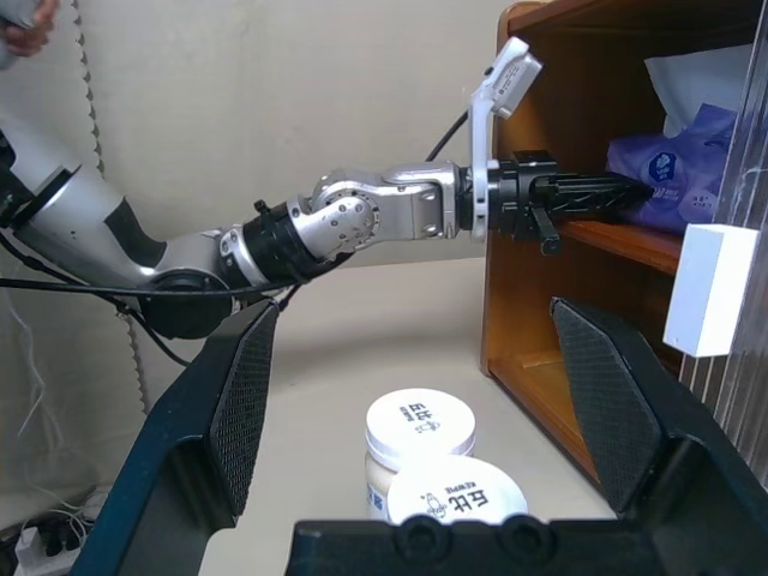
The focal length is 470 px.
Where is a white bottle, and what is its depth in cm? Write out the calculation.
Position in the image: (417, 425)
Endpoints: (366, 454), (469, 454)
Apparent span = 469 - 366 = 103 px
Real span ≈ 4.9 cm
Distance = focal length · real span / apparent span = 470 · 4.9 / 103 = 22.4 cm
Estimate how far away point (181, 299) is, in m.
0.343
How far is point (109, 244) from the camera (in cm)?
32.6
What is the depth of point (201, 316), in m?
0.357
